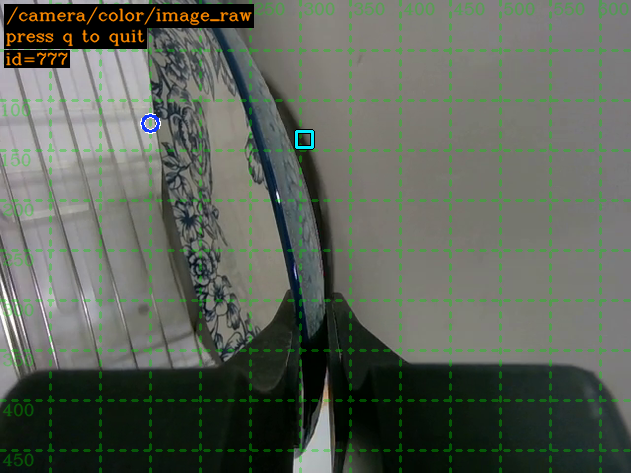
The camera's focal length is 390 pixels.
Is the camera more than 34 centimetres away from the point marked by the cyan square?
Yes
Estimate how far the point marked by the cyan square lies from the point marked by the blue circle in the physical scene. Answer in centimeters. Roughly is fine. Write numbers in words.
Seventeen centimetres
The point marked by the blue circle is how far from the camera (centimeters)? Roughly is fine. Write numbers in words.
Thirty-nine centimetres
